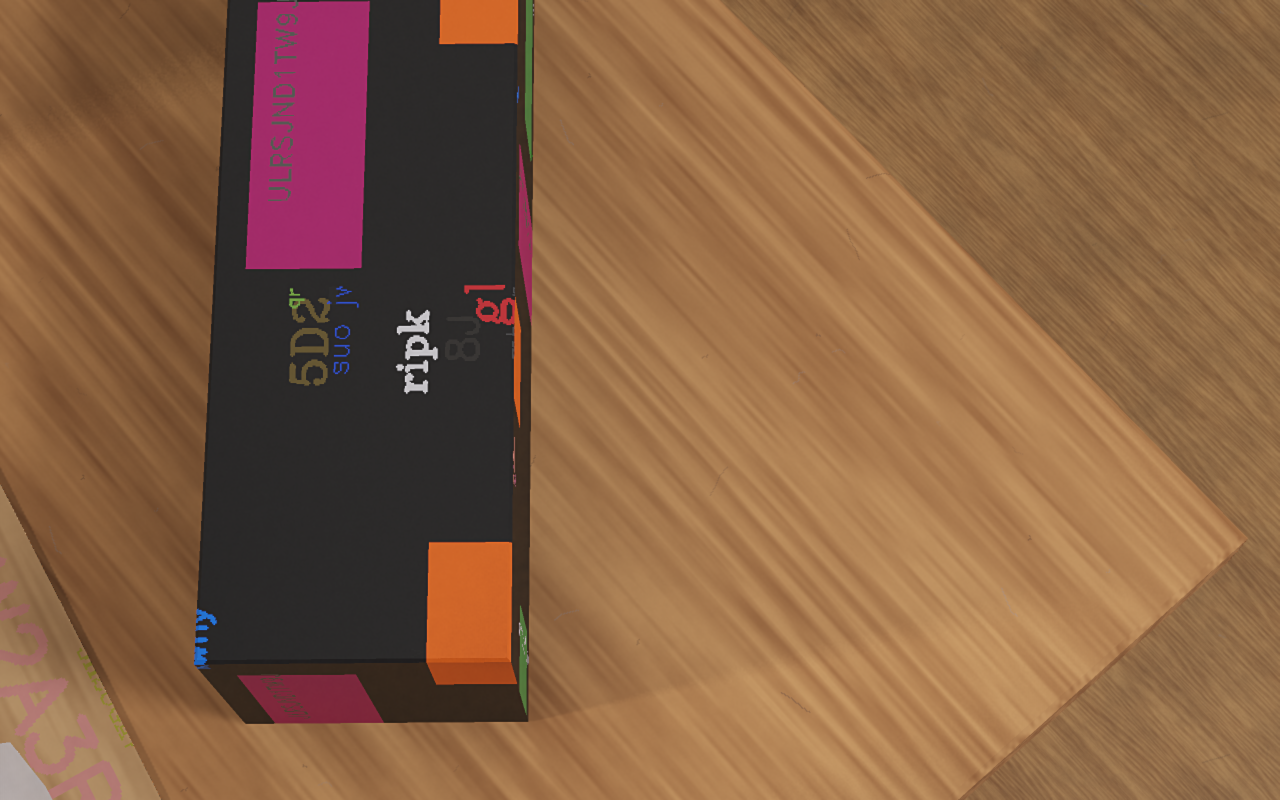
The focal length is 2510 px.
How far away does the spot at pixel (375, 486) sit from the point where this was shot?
Estimated at 22.1 in.
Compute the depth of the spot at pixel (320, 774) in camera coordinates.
The camera is 24.2 in from the spot at pixel (320, 774).
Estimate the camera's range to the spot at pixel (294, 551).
Around 21.9 in.
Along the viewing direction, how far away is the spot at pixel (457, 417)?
Looks like 22.3 in.
